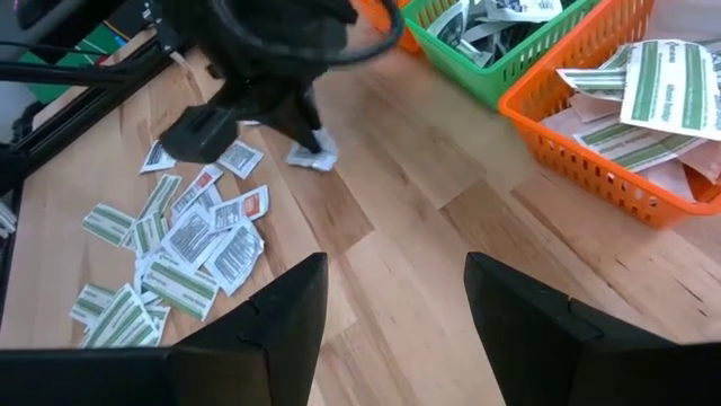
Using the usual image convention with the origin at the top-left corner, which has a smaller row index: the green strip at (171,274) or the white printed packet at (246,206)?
The white printed packet.
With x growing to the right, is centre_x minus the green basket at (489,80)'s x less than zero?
Yes.
